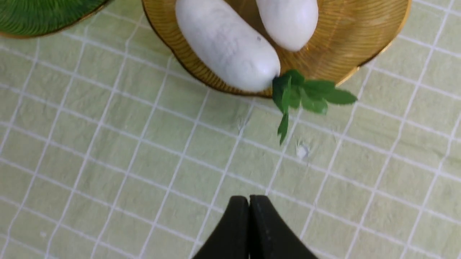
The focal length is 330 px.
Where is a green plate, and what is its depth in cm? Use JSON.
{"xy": [32, 18], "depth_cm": 35.7}
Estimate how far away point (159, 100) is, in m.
0.35
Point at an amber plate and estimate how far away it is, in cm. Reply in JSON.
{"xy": [361, 23], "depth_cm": 32.4}
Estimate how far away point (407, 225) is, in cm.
32.7
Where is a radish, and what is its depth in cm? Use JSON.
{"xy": [289, 15], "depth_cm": 28.9}
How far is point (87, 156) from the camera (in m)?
0.36
